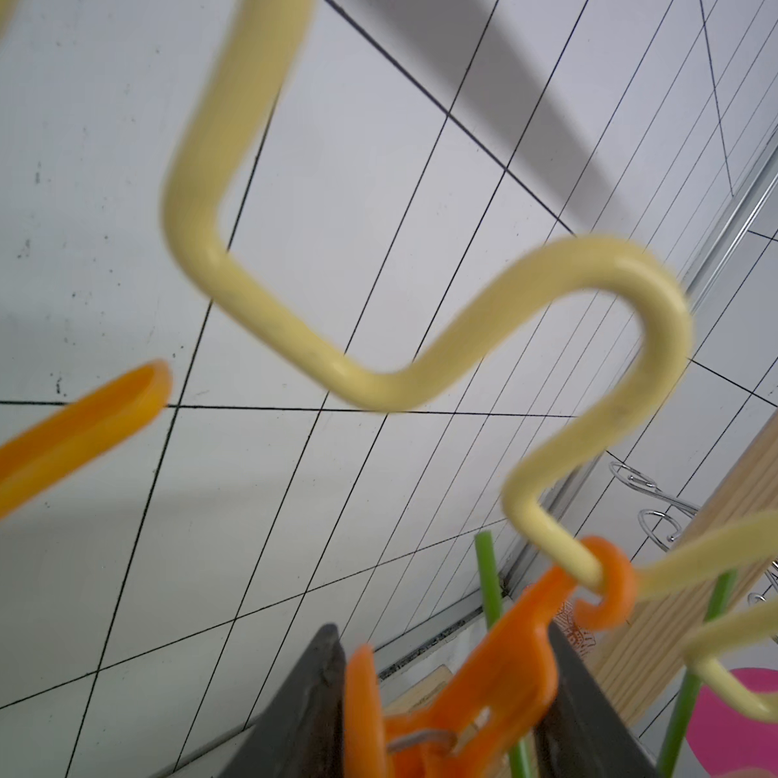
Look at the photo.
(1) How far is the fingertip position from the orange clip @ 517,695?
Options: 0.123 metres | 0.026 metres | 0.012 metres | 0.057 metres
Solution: 0.026 metres
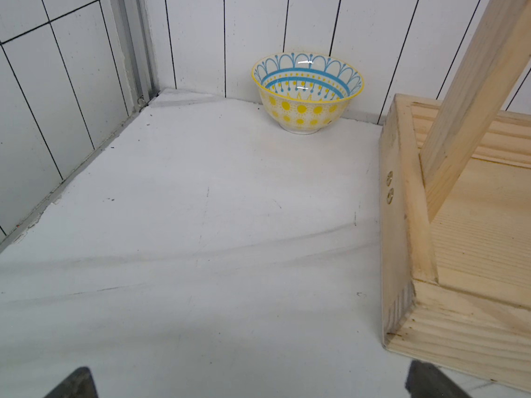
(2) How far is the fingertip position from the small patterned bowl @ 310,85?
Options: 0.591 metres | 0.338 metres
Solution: 0.338 metres
